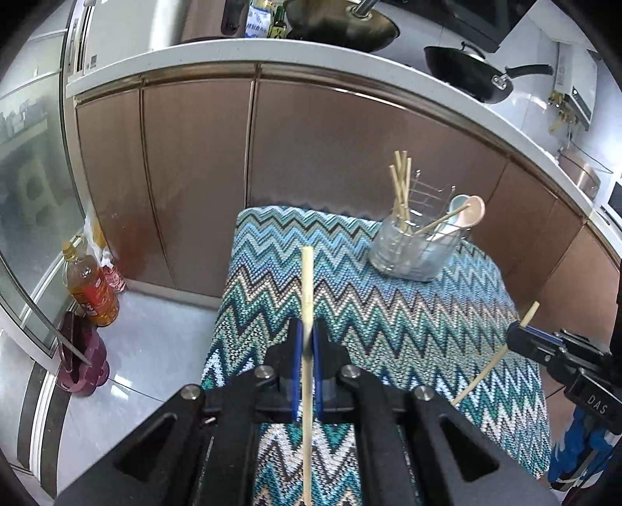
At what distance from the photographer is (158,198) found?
49.8 centimetres

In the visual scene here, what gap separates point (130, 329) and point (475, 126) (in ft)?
3.849

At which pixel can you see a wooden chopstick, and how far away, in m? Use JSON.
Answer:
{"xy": [307, 284], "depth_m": 0.129}

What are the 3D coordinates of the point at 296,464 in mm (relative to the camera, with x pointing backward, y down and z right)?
(-175, 203, -11)

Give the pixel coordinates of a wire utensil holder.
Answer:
[416,249]

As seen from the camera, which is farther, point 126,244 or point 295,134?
point 126,244

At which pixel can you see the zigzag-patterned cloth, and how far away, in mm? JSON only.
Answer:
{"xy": [389, 311], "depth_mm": 341}

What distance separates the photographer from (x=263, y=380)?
0.251ft

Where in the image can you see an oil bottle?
(91,292)

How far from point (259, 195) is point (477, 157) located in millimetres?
496

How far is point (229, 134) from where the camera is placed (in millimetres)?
399

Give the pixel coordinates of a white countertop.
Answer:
(272,51)

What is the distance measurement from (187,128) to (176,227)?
0.894 ft

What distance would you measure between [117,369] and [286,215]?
0.764m

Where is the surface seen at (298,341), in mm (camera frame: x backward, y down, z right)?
(-101, 35, -4)

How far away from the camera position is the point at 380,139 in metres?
0.396

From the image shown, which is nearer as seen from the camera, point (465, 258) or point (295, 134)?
point (295, 134)

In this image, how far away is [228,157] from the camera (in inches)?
17.10

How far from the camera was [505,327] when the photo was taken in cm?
34.3

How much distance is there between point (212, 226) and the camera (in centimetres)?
55.6

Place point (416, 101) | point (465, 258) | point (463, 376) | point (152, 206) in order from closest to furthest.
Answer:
1. point (463, 376)
2. point (416, 101)
3. point (465, 258)
4. point (152, 206)

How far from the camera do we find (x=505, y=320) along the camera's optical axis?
0.353 metres
